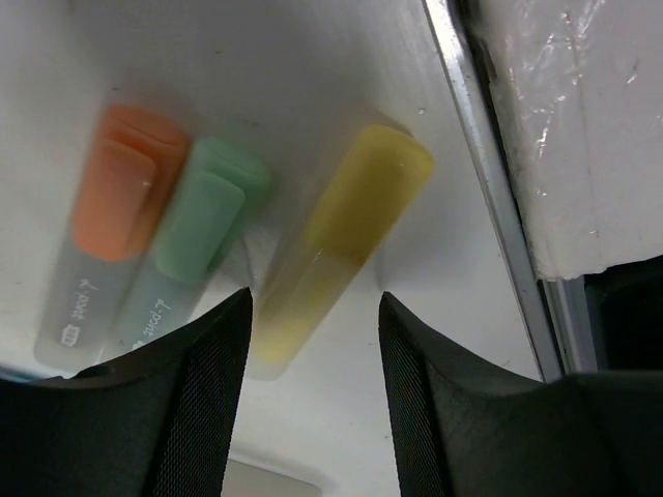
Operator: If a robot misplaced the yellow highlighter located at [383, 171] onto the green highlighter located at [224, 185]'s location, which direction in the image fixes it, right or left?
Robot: right
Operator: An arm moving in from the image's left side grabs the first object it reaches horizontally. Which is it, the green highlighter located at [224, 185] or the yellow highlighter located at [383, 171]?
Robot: the green highlighter
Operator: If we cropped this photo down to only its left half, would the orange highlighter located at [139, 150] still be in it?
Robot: yes
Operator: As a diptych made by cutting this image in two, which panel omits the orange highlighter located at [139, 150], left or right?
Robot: right
